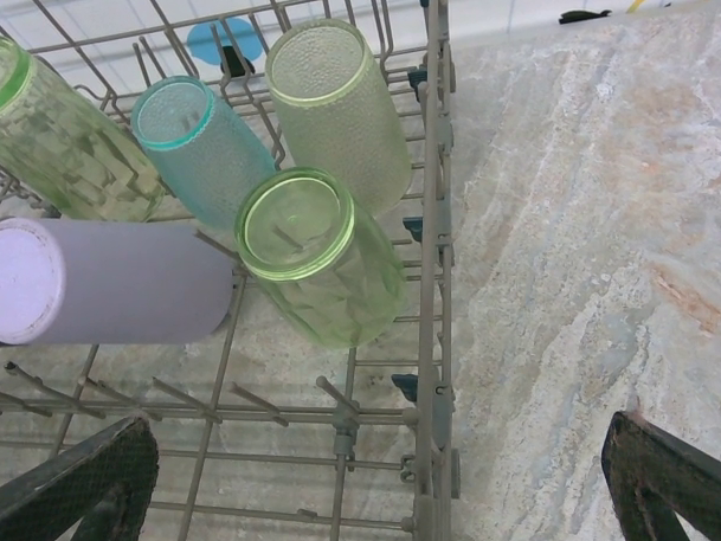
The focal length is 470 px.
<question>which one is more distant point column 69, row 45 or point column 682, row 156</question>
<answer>point column 69, row 45</answer>
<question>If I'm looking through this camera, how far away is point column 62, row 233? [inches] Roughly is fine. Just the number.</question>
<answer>9</answer>
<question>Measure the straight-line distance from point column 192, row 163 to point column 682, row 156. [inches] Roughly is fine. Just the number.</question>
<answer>14</answer>
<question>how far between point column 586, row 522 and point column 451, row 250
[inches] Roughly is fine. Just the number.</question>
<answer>6</answer>
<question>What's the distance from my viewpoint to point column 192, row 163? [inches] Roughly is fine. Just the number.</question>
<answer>11</answer>
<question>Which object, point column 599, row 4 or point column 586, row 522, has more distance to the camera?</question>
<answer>point column 599, row 4</answer>
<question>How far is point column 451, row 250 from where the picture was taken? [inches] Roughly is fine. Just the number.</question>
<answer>10</answer>
